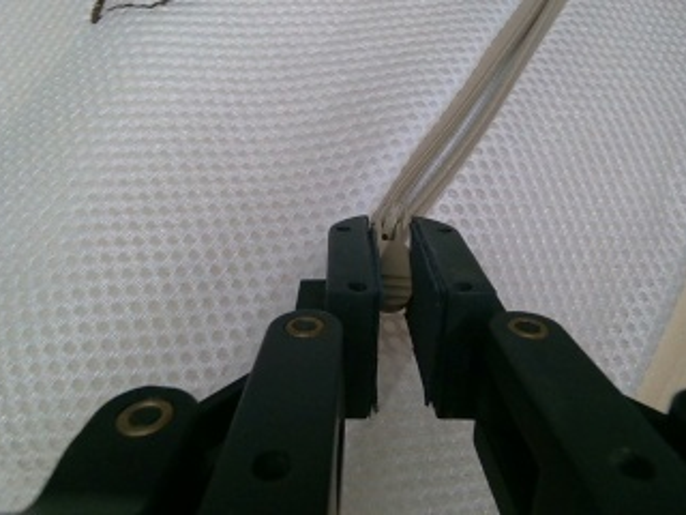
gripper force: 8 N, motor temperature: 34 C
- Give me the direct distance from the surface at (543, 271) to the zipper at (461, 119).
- 5.3 cm
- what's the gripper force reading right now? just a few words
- 8 N
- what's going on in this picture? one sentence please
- a dark two-fingered gripper is holding a pale zipper pull, with the zipper running up and to the right across white mesh fabric.
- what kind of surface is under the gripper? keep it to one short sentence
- it's a white mesh cloth with lots of tiny holes.
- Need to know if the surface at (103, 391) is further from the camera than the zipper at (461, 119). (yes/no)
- no
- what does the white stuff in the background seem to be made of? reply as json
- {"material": "mesh fabric"}
